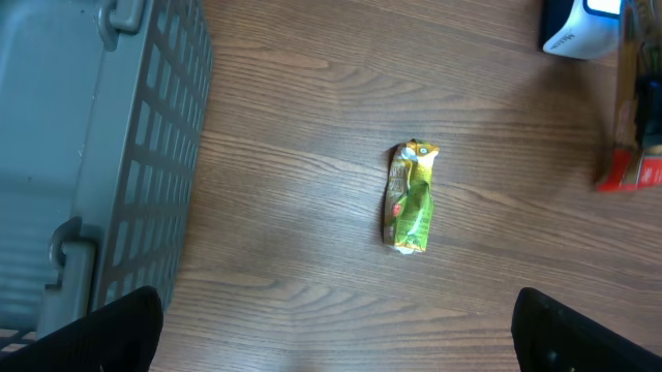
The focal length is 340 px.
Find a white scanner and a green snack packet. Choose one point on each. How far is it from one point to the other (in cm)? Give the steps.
White scanner: at (579, 29), depth ~ 41.9 cm
Green snack packet: at (411, 196), depth ~ 39.2 cm
Gap across the image ~ 30.5 cm
Depth gap = 41.9 - 39.2 = 2.7 cm
Straight-line distance = sqrt(gap across the image**2 + depth gap**2) = sqrt(30.5**2 + 2.7**2) = 30.6 cm
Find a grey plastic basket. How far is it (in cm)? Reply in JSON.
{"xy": [103, 155], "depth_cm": 17.0}
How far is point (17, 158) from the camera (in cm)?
38.0
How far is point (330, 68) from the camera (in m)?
0.43
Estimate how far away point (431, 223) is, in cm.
43.6
